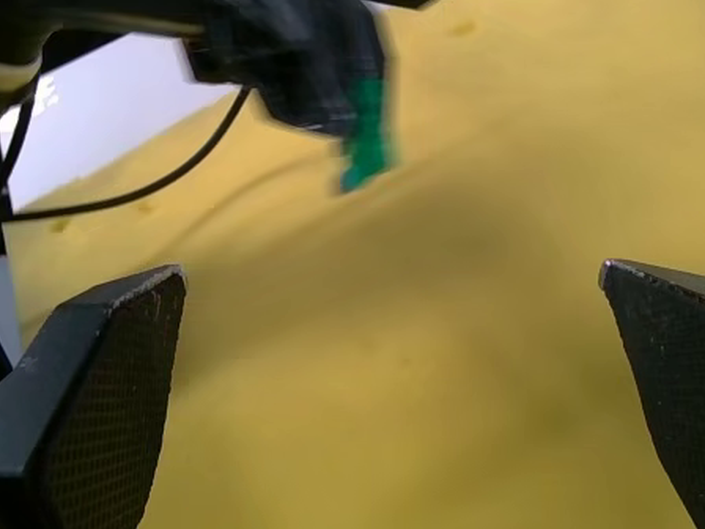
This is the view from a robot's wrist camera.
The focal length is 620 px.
dist pixel 312,65 to pixel 87,359, in inches? Number only.
3.5
dist pixel 118,369 to pixel 98,460, in inches? Number only.
0.4
dist pixel 685,304 to pixel 697,520, in inches? Number only.
1.1
At what distance from the camera does pixel 685,304 appear, in inches? Number only.
3.2
Please tell me the depth of pixel 98,460 as seen from the camera. (Unit: inches) Number only.
2.7
